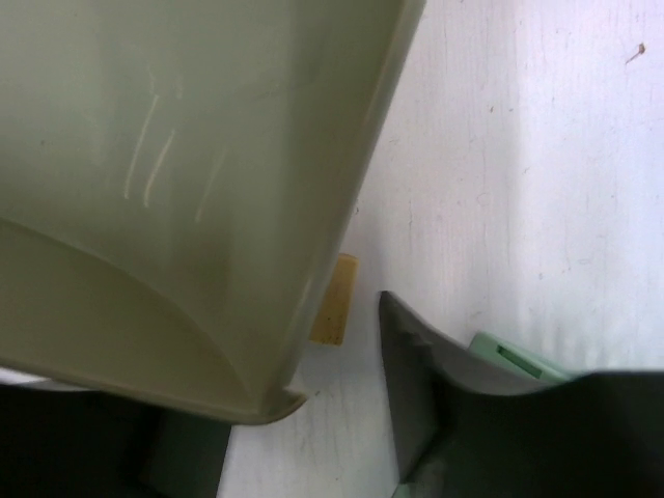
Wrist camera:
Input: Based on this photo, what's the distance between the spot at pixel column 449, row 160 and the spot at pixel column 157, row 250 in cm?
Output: 11.0 cm
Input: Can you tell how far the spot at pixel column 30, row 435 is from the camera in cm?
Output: 4.1 cm
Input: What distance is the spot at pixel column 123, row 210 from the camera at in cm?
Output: 13.2 cm
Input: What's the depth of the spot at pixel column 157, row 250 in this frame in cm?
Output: 13.4 cm
